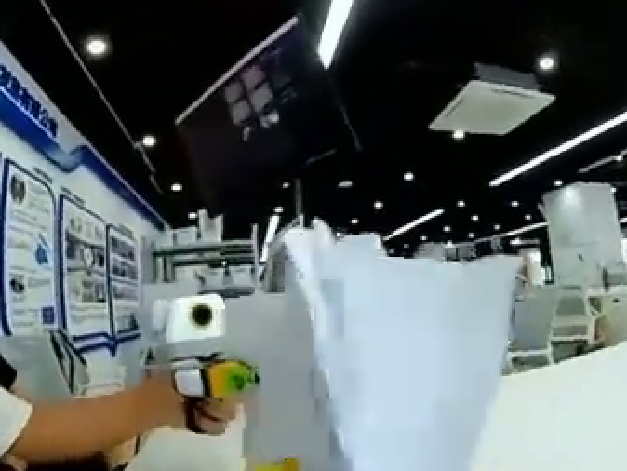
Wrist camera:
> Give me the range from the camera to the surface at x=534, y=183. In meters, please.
5.244 meters
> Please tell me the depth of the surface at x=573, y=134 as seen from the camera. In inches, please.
154.8 inches
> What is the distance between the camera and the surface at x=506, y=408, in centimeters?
52.8 centimeters
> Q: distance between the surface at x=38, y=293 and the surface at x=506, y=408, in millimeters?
2533 millimeters
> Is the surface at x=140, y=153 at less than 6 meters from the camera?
yep
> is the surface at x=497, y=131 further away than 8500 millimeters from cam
nope
